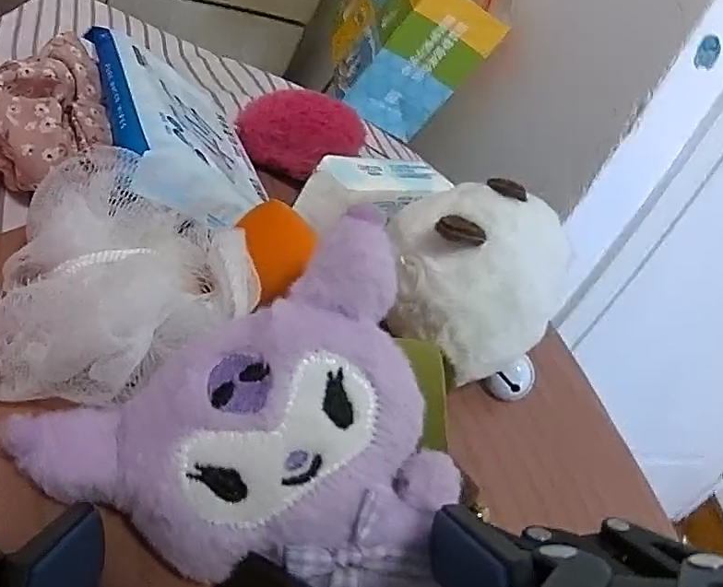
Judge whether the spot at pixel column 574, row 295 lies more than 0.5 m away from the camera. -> yes
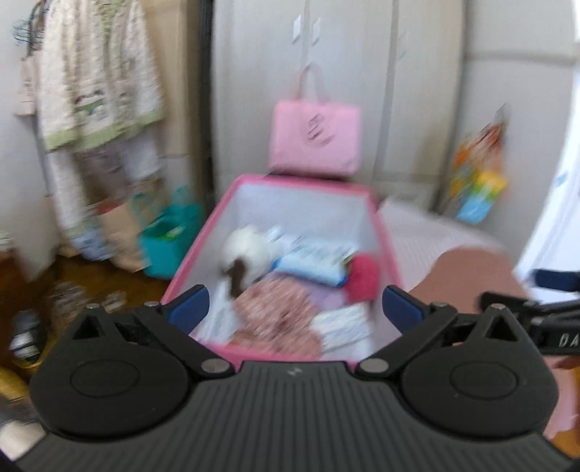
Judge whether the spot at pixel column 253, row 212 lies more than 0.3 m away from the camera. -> yes
